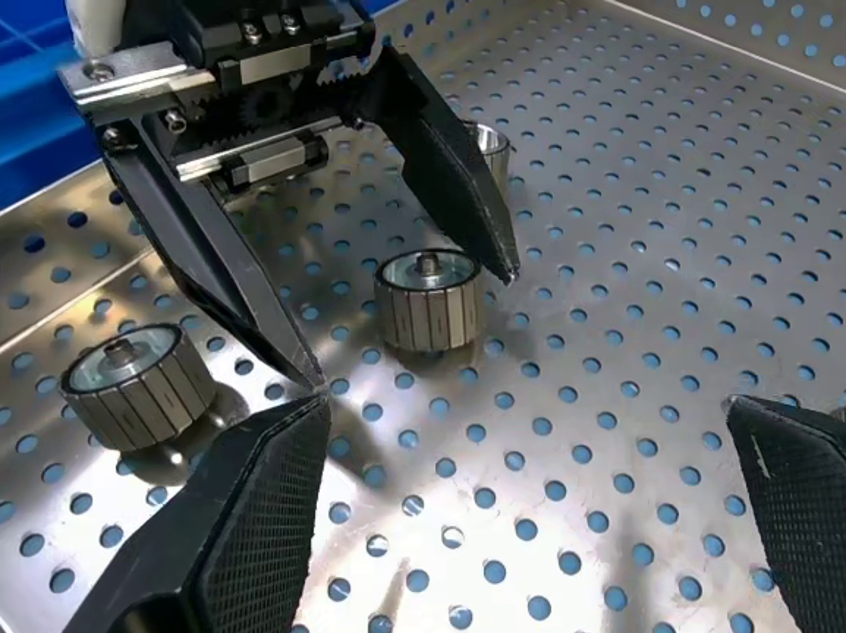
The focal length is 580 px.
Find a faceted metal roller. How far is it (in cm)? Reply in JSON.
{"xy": [140, 387], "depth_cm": 15.0}
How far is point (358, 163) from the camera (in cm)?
25.0
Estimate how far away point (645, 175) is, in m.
0.255
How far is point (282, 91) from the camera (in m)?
0.151
